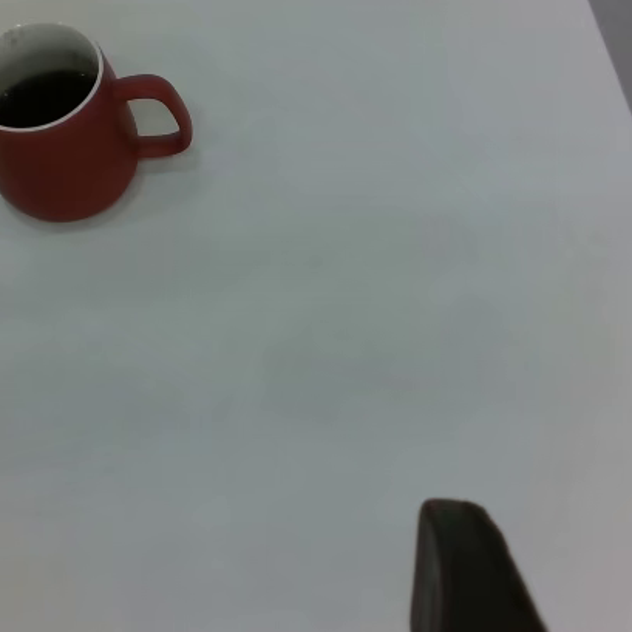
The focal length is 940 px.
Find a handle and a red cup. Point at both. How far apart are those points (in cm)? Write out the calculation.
Handle: at (135, 87), depth ~ 54.0 cm
Red cup: at (62, 169), depth ~ 52.4 cm
Gap in the image plane ~ 6.3 cm
Depth gap = 54.0 - 52.4 = 1.6 cm
Total distance = sqrt(gap in the image plane**2 + depth gap**2) = sqrt(6.3**2 + 1.6**2) = 6.5 cm
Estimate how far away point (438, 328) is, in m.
0.511
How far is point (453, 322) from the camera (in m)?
0.512
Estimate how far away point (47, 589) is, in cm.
46.1
